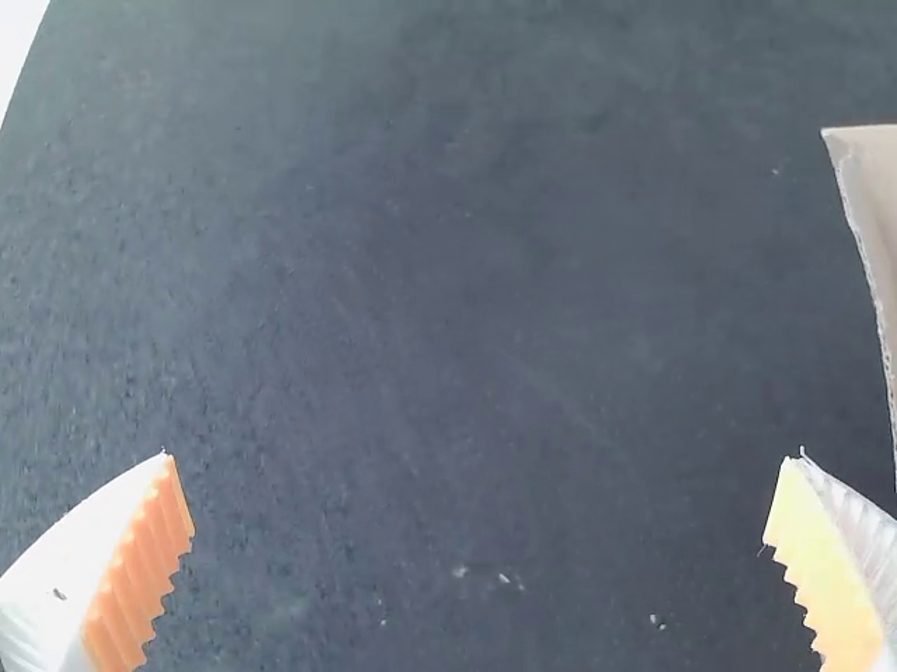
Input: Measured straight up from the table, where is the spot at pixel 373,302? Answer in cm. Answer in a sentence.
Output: It's 0.0 cm up.
